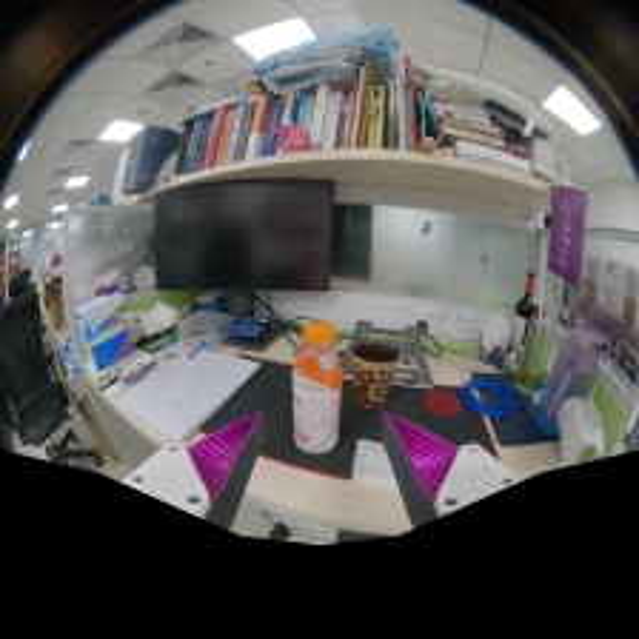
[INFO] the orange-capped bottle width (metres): 0.056
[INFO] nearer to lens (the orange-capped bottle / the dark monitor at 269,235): orange-capped bottle
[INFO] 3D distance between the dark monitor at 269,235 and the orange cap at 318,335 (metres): 0.456
